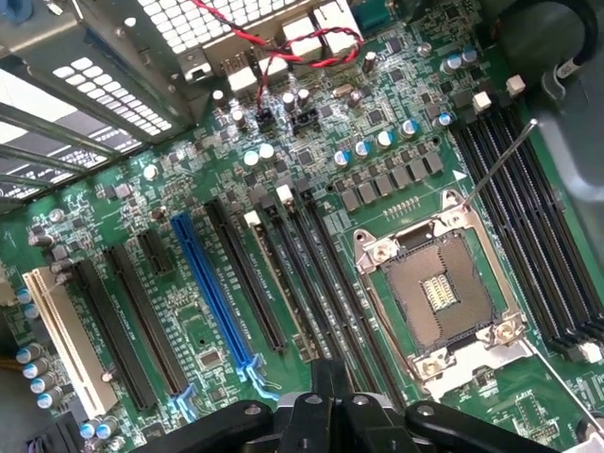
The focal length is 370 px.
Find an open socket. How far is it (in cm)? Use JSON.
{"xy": [438, 293], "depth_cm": 21.4}
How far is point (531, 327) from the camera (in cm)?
21.6
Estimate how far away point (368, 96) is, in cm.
21.3
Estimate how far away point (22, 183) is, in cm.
18.6
